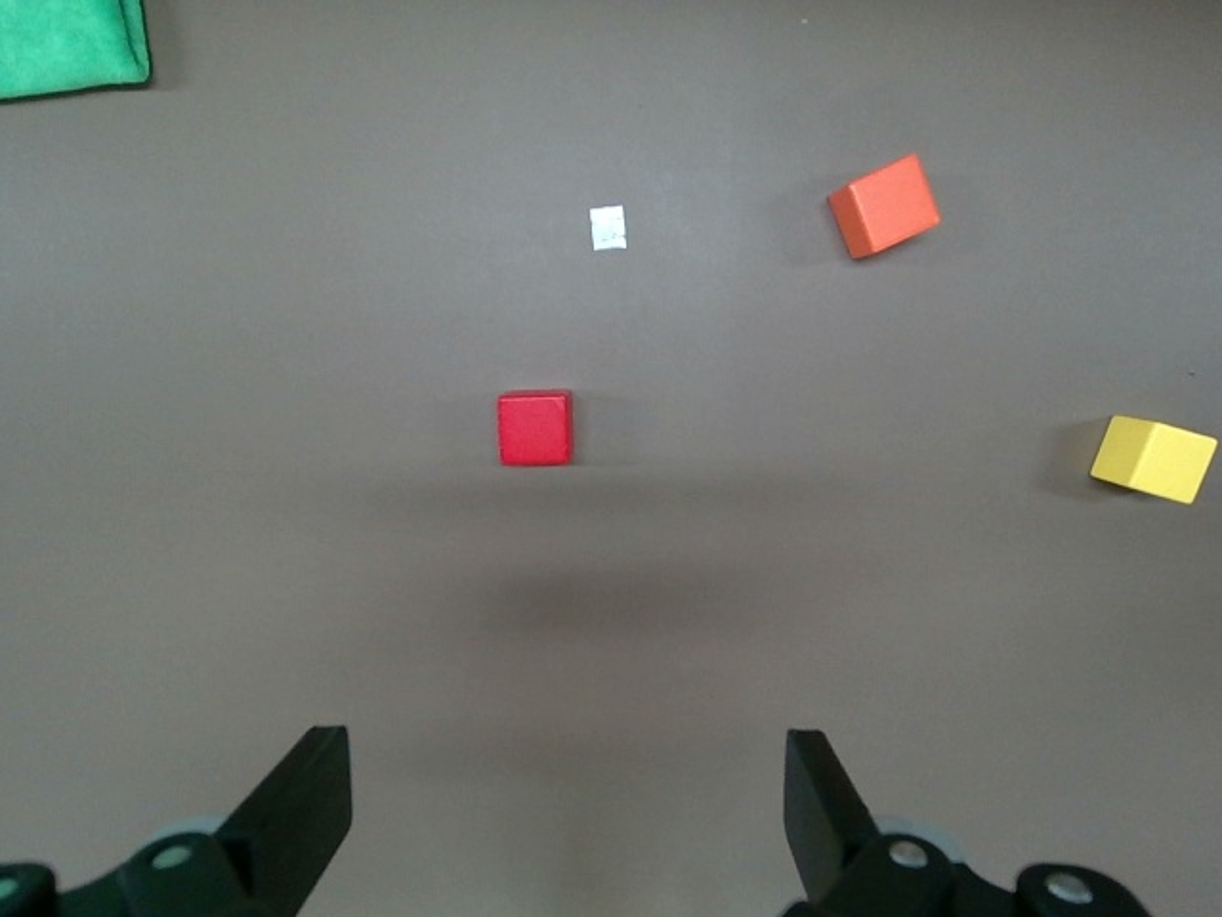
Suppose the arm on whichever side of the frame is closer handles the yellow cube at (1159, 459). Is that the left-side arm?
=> no
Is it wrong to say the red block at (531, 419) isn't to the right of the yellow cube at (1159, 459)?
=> no
